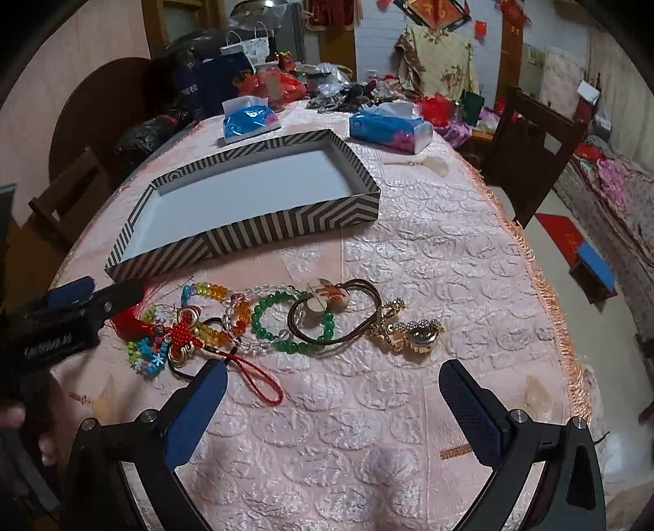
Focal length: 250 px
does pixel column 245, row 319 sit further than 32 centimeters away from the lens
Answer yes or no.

no

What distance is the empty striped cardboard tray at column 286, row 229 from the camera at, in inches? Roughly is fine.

9 inches

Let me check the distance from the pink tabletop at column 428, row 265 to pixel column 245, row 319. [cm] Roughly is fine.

17 centimeters

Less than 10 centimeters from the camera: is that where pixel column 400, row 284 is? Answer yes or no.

no

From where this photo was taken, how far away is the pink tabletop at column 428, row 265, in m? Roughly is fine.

0.22 meters

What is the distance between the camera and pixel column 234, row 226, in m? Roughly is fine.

0.22 meters

